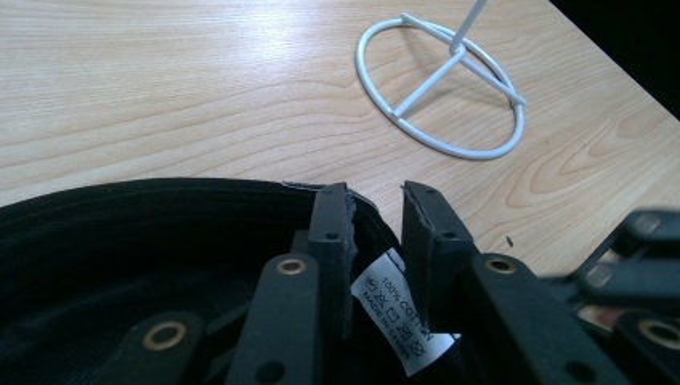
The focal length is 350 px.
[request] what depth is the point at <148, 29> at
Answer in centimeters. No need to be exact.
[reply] The depth is 20 centimeters.
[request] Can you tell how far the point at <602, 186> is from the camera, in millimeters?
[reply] That's 257 millimeters.
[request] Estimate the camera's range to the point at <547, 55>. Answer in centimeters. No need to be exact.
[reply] Depth: 34 centimeters.
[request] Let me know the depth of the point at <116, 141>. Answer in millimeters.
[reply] About 157 millimeters from the camera.
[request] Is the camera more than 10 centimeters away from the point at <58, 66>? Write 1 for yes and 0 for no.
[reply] 1
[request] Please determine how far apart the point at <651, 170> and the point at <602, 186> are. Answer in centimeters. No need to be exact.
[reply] That's roughly 8 centimeters.
